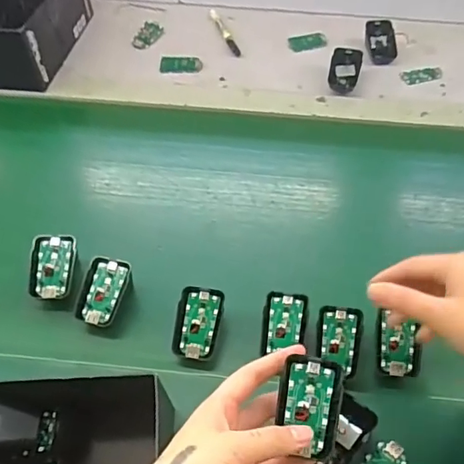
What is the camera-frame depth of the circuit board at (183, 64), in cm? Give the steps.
Opposite edges: (160, 64), (202, 65)
Physical size parallel to the image plane ≈ 6.6 cm
Apparent size = √((202 − 160)² + (65 − 64)²) = 42 px
Focal length ≈ 500 px
Distance = focal length × physical size ÷ apparent size = 500 × 6.6 ÷ 42 = 78.6 cm
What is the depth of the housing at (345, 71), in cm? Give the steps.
Opposite edges: (348, 48), (340, 94)
Physical size parallel to the image plane ≈ 7.0 cm
Apparent size = √((348 − 340)² + (94 − 48)²) = 47 px
Distance = focal length × physical size ÷ apparent size = 500 × 7.0 ÷ 47 = 74.5 cm
